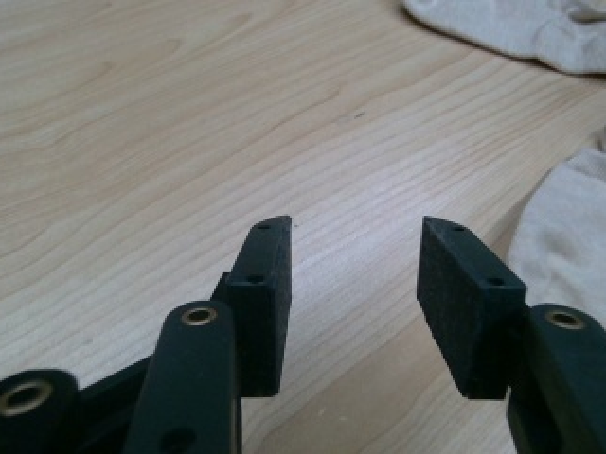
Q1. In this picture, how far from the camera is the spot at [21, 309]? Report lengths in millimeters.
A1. 154 mm

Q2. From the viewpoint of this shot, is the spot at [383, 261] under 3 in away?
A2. no

